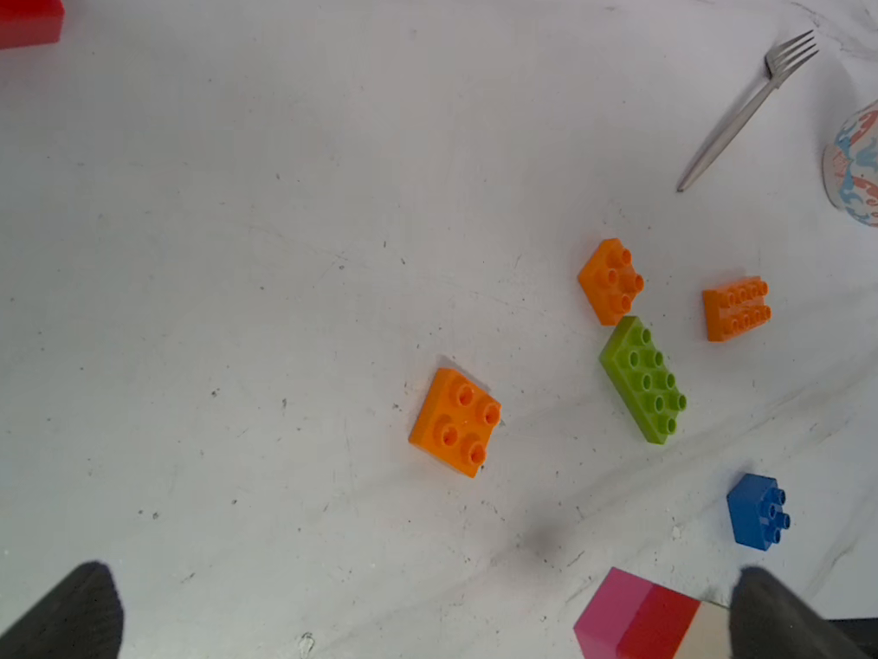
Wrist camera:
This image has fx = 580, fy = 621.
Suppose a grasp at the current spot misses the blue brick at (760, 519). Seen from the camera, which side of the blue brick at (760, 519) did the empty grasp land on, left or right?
left
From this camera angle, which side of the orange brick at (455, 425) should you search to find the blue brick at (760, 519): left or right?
right
